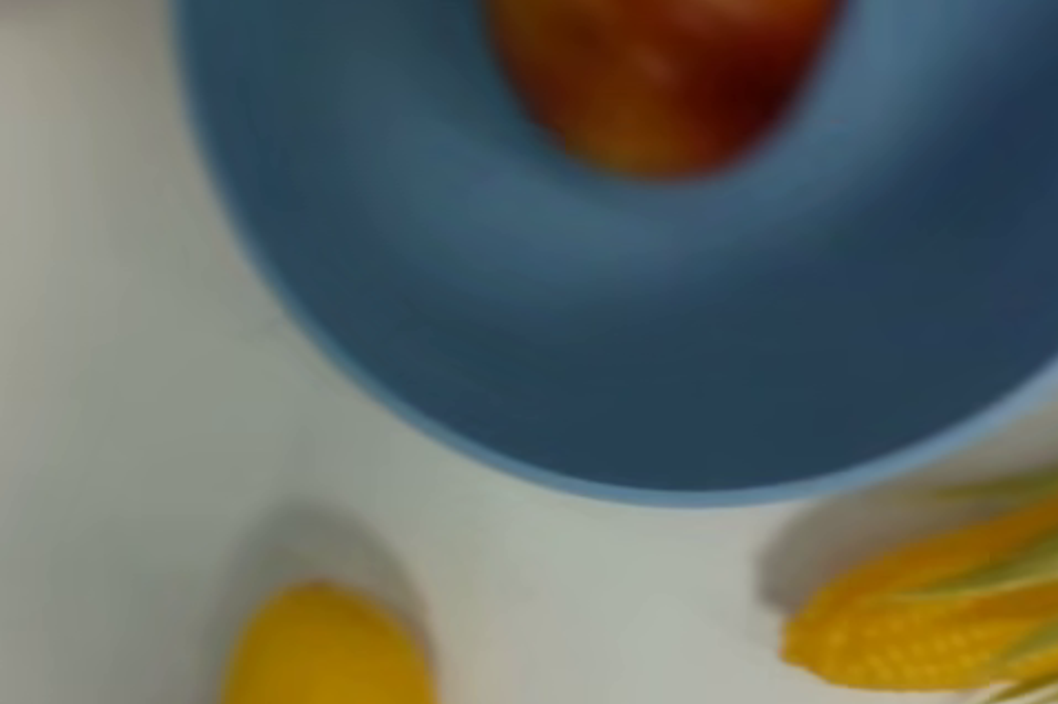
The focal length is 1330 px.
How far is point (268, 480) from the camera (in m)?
0.37
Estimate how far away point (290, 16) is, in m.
0.31
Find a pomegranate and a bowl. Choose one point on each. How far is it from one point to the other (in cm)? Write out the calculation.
Pomegranate: at (657, 69), depth: about 27.2 cm
Bowl: at (601, 334), depth: about 32.3 cm
Difference in the image plane: about 4.7 cm
Depth difference = 32.3 - 27.2 = 5.1 cm
Distance = sqrt(difference in the image plane^2 + depth difference^2) = sqrt(4.7^2 + 5.1^2) = 6.9 cm
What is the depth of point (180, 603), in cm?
38.0
